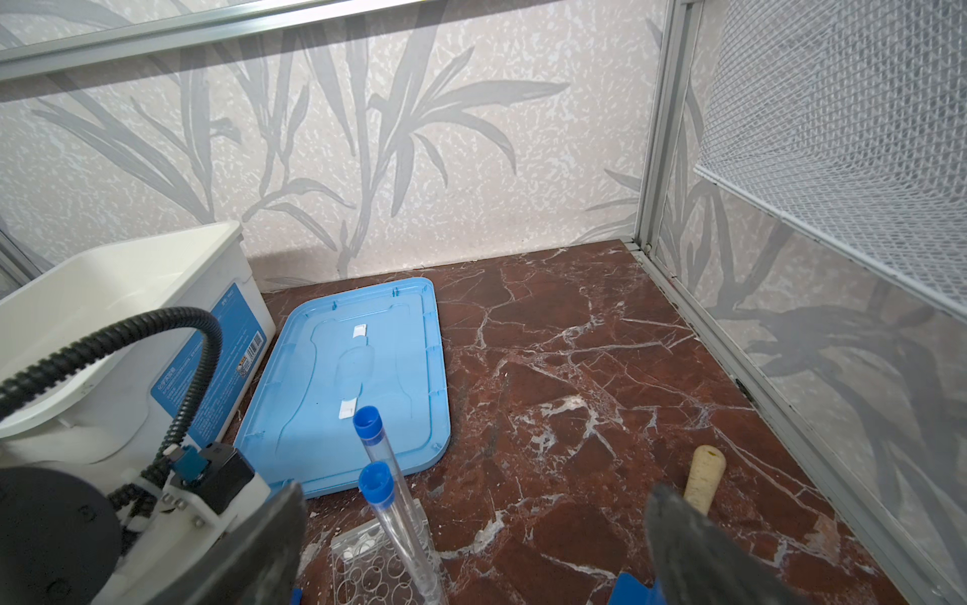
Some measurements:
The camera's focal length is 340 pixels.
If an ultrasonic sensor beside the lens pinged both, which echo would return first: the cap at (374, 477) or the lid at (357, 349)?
The cap.

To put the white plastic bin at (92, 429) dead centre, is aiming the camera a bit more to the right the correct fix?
No.

